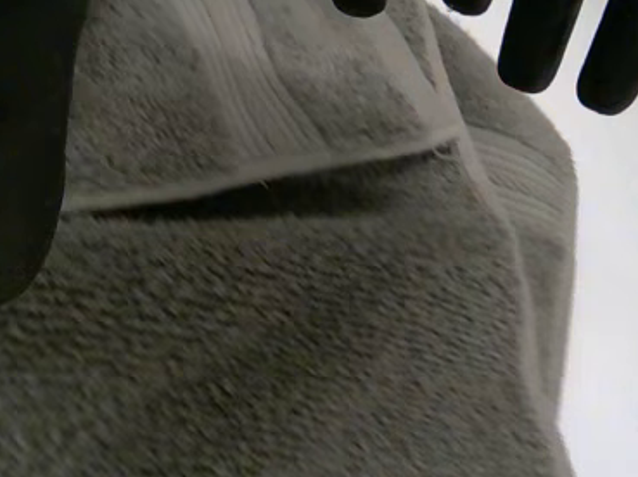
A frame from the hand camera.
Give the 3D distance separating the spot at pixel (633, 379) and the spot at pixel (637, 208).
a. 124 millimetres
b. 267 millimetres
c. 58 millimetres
a.
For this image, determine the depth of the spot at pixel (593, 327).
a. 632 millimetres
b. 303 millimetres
b.
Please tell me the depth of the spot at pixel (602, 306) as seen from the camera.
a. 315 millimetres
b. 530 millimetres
a.
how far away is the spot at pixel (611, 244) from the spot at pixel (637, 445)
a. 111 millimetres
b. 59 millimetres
a.
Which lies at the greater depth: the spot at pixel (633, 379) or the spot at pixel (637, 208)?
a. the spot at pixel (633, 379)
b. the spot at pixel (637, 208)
b.
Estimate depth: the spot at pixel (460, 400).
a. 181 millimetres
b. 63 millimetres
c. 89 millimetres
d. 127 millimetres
a.
